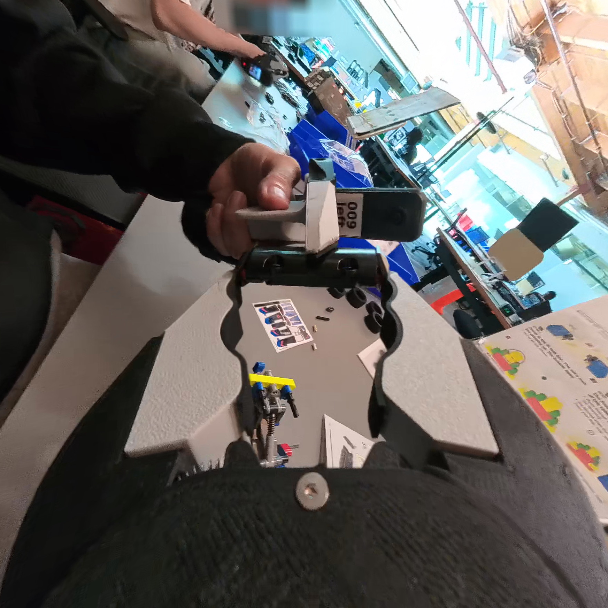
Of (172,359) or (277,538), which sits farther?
(172,359)

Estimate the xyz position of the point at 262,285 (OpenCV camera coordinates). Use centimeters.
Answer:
(-6.4, -3.0, 44.0)

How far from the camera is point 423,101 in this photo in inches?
50.33

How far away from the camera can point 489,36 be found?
166.40 inches

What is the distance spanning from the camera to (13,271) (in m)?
0.232

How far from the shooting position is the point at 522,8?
3.670 meters

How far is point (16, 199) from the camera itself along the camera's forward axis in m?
0.345

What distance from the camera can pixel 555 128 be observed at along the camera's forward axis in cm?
474.3

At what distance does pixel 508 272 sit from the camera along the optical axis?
6.109ft

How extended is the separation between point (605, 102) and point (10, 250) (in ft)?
22.141

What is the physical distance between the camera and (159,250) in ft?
1.141

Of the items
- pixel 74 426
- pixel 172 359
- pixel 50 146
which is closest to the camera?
pixel 172 359

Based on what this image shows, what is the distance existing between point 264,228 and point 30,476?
0.713ft

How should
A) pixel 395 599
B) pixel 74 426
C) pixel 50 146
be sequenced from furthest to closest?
1. pixel 50 146
2. pixel 74 426
3. pixel 395 599

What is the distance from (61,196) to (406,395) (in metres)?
0.441

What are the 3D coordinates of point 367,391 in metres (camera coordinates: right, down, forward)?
(0.107, 0.143, 0.464)

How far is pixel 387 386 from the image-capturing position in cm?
7.3

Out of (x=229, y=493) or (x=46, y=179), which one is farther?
(x=46, y=179)

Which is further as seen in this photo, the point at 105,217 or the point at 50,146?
the point at 105,217

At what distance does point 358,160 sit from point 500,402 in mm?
982

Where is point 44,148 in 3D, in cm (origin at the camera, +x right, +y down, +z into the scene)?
(-23.0, -13.9, 25.2)

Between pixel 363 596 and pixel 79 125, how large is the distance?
34.2 cm

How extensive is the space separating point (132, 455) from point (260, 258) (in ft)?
0.279
